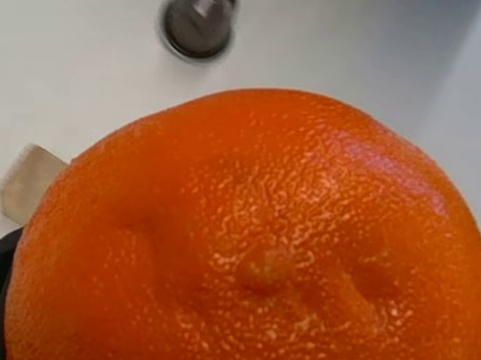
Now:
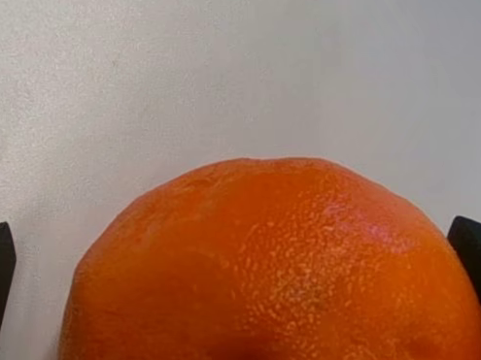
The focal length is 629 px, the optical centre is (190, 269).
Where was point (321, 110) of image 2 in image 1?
hidden
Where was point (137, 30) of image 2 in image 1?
hidden
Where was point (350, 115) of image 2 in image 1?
hidden
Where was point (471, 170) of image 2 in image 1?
hidden
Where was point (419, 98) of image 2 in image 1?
hidden
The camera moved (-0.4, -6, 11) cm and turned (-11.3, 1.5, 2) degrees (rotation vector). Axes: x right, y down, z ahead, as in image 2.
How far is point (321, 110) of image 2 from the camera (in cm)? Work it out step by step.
Same point in image 1: hidden, so can't triangulate
Depth ≈ 16.6 cm
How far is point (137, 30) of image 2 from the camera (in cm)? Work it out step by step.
Same point in image 1: hidden, so can't triangulate
Depth ≈ 15.4 cm
